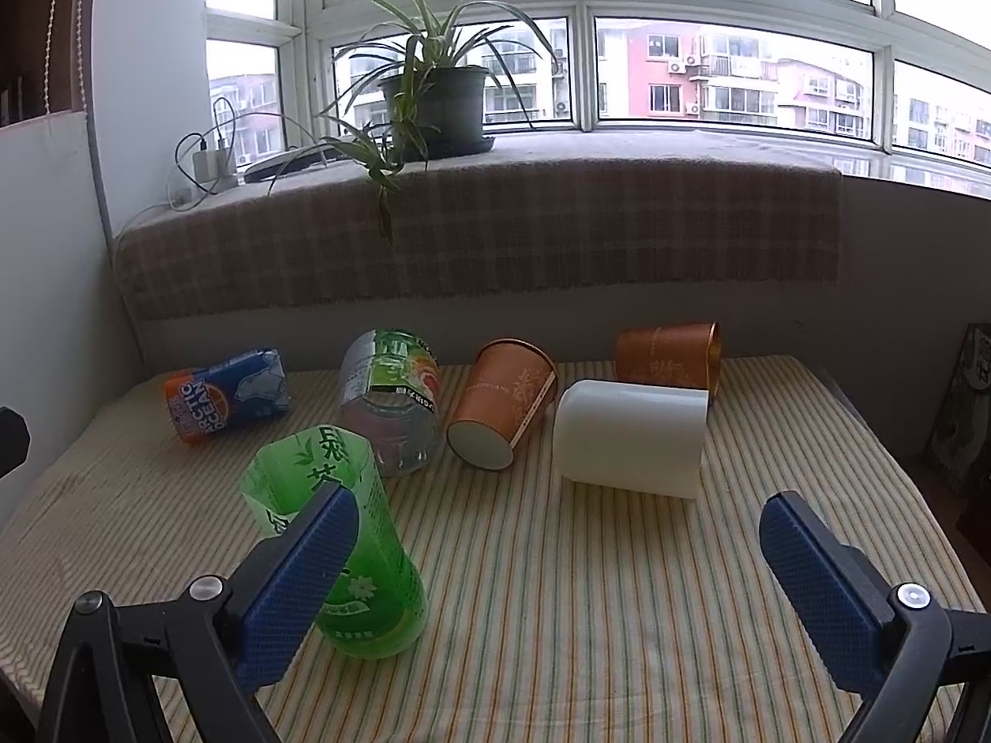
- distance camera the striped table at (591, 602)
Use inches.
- It's about 9.8in away.
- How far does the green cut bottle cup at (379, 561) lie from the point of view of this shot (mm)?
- Roughly 195mm.
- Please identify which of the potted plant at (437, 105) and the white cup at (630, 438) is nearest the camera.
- The white cup is nearer the lens.
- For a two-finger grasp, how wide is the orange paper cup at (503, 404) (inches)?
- Approximately 2.2in.
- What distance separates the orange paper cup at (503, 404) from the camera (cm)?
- 34.5cm, roughly.
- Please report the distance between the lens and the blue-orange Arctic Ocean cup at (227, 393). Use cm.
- About 37.5cm from the camera.
